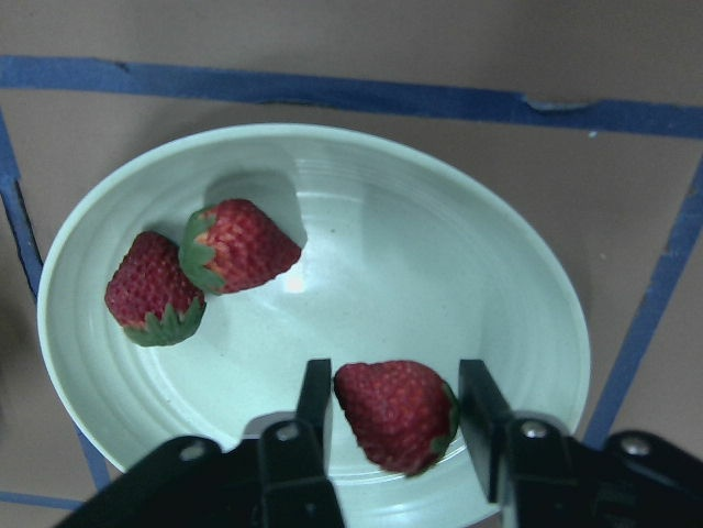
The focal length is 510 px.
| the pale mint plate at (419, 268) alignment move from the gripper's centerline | Right 0.008 m, then up 0.032 m. |
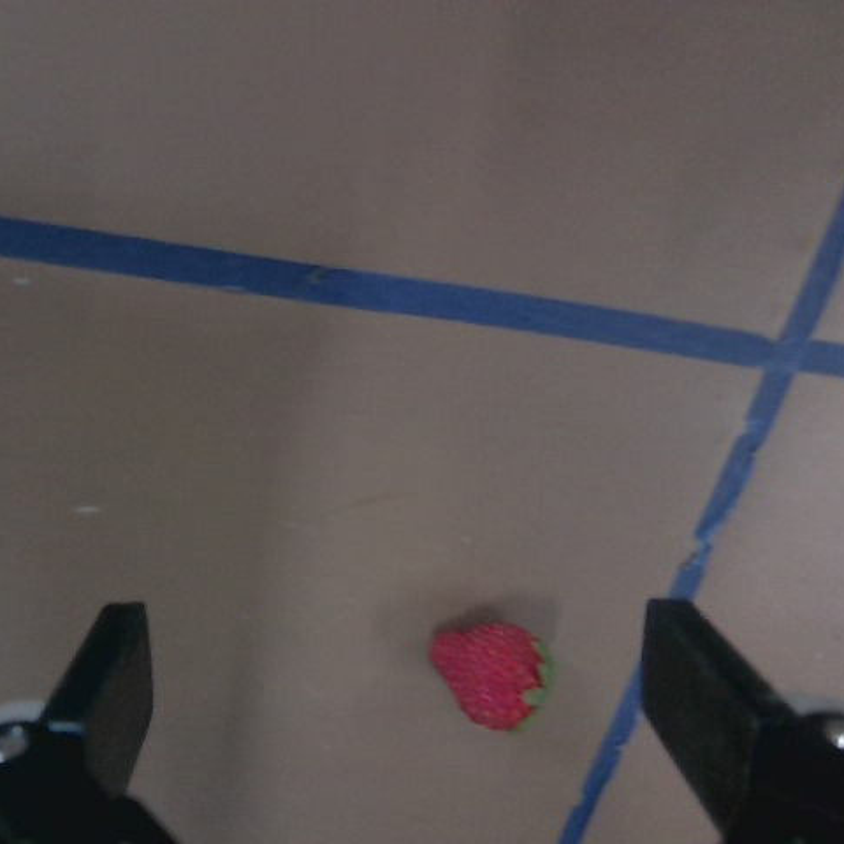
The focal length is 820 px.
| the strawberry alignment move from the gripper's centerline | Right 0.037 m, then down 0.060 m. |
